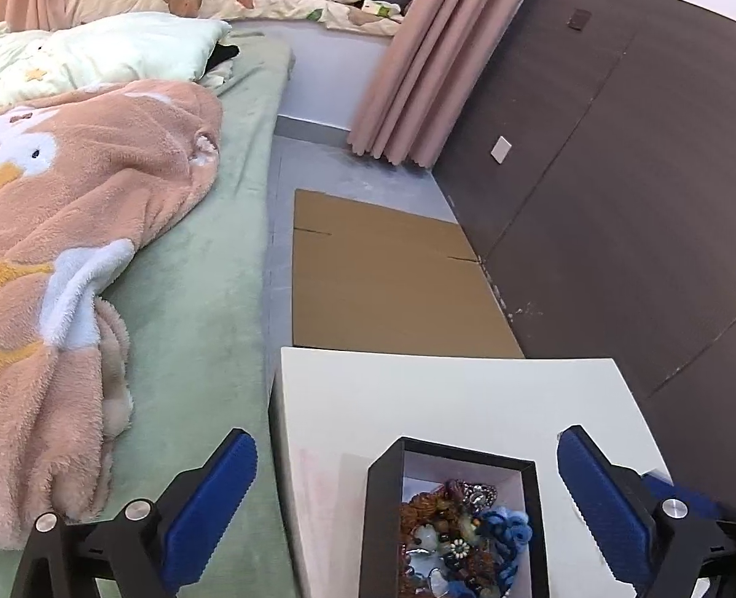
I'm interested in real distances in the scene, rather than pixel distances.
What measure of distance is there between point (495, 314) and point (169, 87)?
1.10 metres

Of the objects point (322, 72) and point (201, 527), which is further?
point (322, 72)

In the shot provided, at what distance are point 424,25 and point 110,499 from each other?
62.72 inches

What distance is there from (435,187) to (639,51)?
1138 mm

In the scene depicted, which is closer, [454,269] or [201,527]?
[201,527]

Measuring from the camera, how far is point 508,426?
320mm

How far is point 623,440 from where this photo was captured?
350mm

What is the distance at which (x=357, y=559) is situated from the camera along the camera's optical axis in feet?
0.66

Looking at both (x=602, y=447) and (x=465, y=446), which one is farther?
(x=602, y=447)

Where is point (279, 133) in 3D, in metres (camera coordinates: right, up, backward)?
(-0.416, 0.758, -1.582)

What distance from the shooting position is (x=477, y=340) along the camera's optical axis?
1.07 m

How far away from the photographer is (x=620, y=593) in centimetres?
21.0

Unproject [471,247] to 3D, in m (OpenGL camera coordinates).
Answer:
(0.402, 0.204, -1.437)

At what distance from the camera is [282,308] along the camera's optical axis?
36.60 inches

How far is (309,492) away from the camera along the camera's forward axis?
0.23 m

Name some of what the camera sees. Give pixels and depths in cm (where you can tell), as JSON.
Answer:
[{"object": "pink duck blanket", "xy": [37, 227]}, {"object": "dark panel wall", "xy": [682, 177], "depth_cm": 62.9}, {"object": "black open box", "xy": [381, 540], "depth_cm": 18.2}, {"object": "white table", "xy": [436, 399], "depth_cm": 31.6}, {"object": "green sheet", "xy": [209, 276], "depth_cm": 33.1}]

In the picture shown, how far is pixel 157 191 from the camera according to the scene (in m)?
0.35

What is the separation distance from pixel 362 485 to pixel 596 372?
1.163 feet
